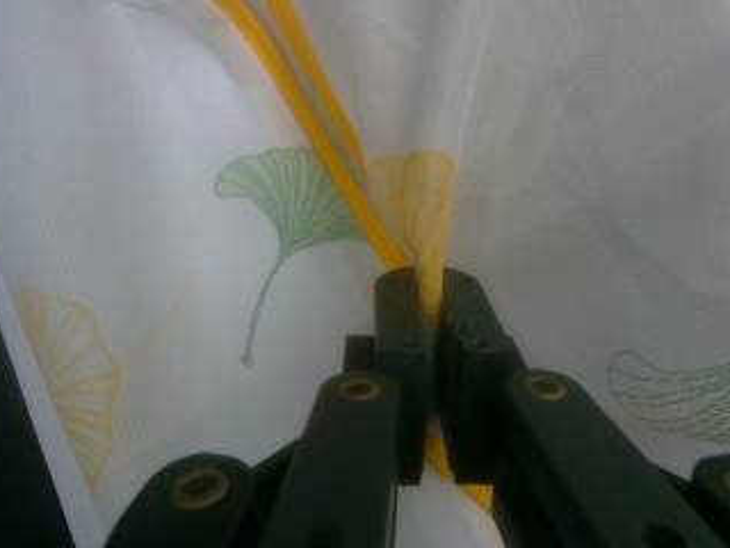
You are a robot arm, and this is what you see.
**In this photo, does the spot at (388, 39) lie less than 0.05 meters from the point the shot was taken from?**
no

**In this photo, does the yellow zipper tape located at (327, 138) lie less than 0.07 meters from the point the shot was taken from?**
no

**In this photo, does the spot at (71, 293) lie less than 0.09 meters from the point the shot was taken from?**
no

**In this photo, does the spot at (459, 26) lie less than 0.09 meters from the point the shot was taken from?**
no

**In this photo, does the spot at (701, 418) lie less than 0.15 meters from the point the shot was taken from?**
yes

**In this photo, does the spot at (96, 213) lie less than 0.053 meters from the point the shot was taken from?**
no

